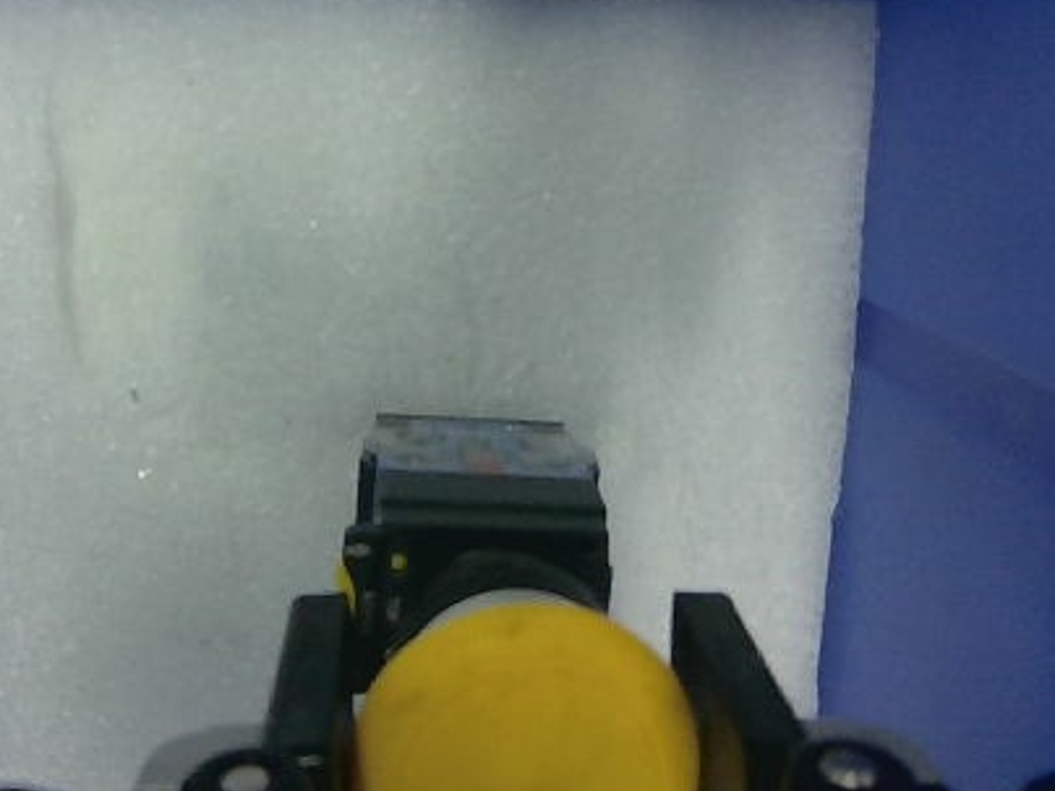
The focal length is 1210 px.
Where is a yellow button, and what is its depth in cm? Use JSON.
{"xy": [526, 729], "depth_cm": 13.1}
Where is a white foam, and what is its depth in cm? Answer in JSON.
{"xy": [160, 225], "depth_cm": 19.6}
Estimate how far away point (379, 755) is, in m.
0.13
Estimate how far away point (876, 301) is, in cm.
20.0
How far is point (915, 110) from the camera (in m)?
0.19
